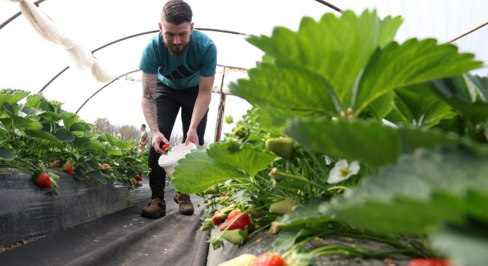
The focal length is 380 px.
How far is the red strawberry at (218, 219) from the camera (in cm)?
105.6
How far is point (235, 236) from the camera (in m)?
0.759
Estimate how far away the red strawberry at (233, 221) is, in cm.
79.6
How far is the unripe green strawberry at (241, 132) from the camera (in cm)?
61.9
